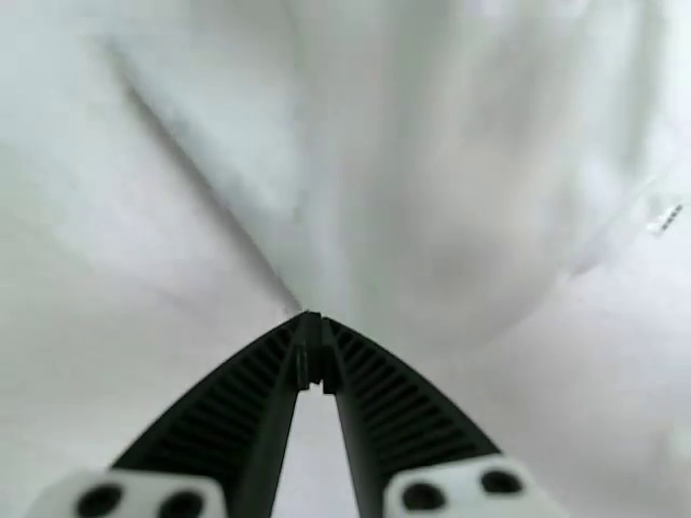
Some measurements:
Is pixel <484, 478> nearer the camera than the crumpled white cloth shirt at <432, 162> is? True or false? true
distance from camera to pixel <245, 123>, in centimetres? Depth: 16.5 cm.
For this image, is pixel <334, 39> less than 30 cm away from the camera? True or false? true
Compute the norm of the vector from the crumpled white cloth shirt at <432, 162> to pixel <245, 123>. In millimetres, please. Around 64 mm, point to point.
